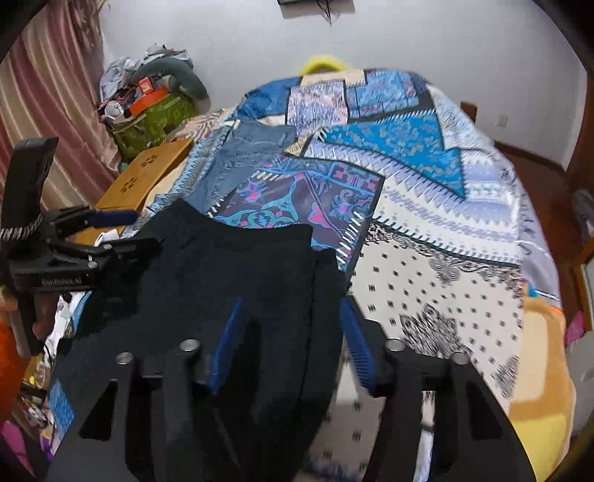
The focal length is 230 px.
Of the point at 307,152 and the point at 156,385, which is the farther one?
the point at 307,152

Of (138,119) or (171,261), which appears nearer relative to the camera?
(171,261)

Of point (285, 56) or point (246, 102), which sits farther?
point (285, 56)

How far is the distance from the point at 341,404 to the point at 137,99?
5.701ft

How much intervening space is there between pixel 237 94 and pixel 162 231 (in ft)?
5.226

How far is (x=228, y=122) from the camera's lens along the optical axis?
598 millimetres

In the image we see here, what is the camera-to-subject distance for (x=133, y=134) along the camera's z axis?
1.200m

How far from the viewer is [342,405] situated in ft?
0.403

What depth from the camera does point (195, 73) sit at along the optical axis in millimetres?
1202

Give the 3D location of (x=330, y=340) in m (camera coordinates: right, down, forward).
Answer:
(0.021, 0.049, 0.111)

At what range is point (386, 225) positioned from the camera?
0.263m

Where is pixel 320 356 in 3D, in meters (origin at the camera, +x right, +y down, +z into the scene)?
(0.015, 0.056, 0.106)

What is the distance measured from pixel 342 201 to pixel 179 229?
19.1 cm

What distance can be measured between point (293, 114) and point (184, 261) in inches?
21.31

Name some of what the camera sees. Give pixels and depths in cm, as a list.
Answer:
- folded jeans (245,156): 48.8 cm

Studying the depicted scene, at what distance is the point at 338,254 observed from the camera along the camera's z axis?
0.226 metres

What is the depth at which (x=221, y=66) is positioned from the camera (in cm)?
115.5

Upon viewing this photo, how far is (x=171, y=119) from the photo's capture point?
1.225 meters
